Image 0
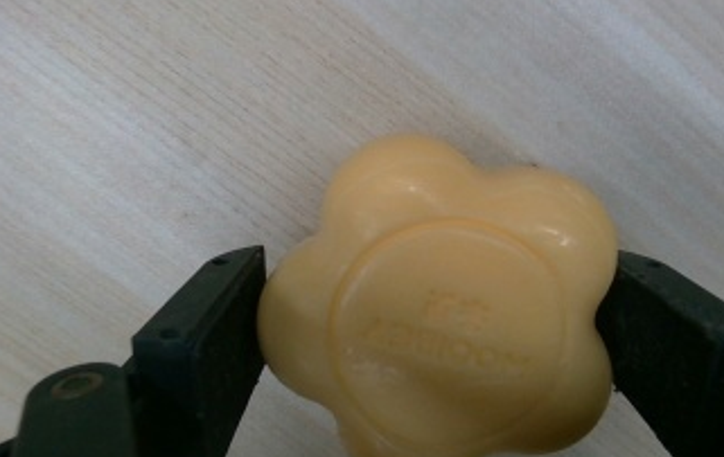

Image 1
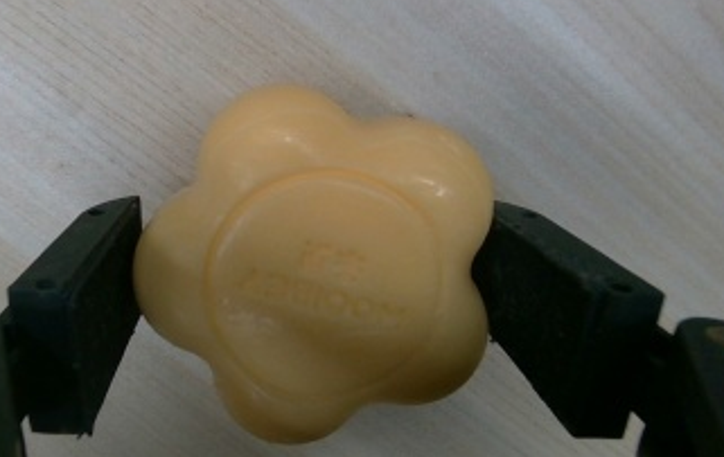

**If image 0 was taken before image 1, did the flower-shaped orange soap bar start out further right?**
yes

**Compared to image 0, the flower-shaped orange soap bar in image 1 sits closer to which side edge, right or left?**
left

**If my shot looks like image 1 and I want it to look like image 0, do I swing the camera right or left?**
left

